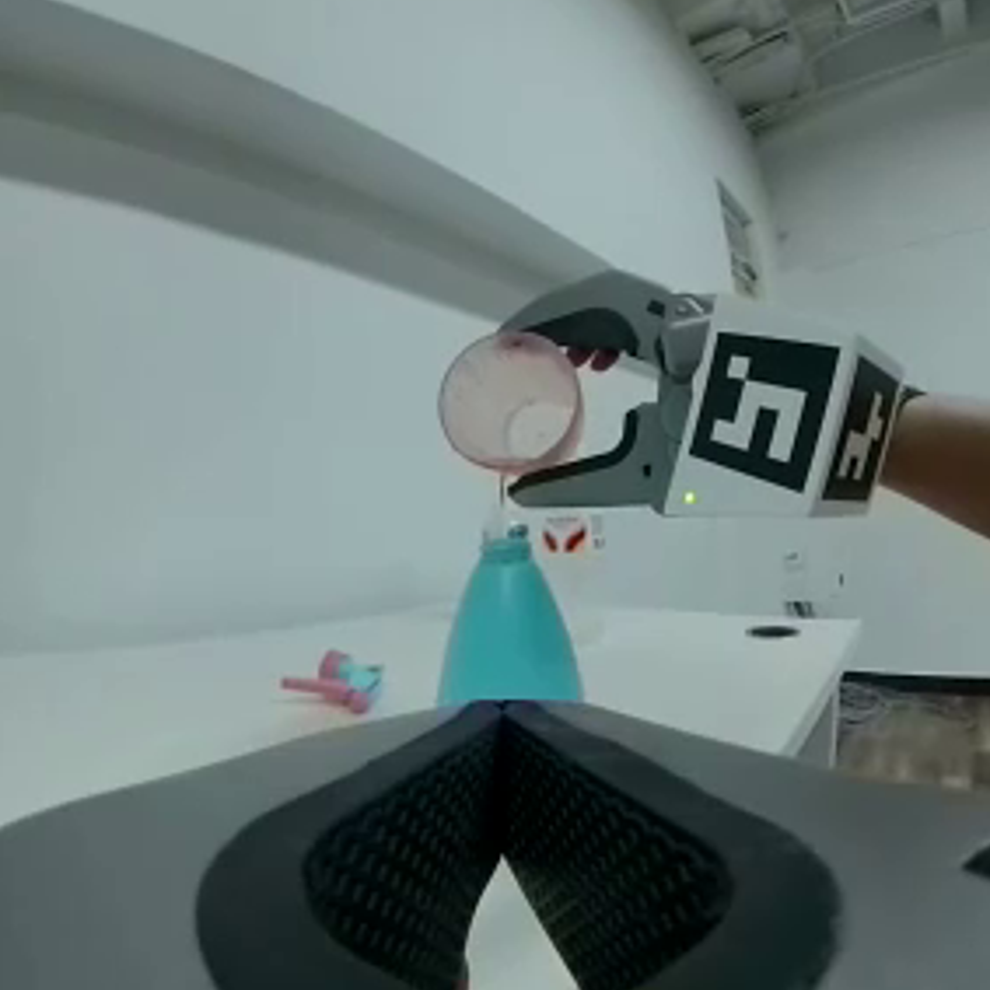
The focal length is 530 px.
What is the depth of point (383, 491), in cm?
85.0
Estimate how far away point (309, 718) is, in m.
0.362
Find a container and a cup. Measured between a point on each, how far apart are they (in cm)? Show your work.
Container: at (501, 624), depth ~ 23.5 cm
Cup: at (508, 404), depth ~ 29.3 cm
Difference across the image ~ 10.6 cm
Depth difference = 29.3 - 23.5 = 5.8 cm
Total distance = sqrt(difference across the image**2 + depth difference**2) = sqrt(10.6**2 + 5.8**2) = 12.1 cm
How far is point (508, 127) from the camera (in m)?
0.951
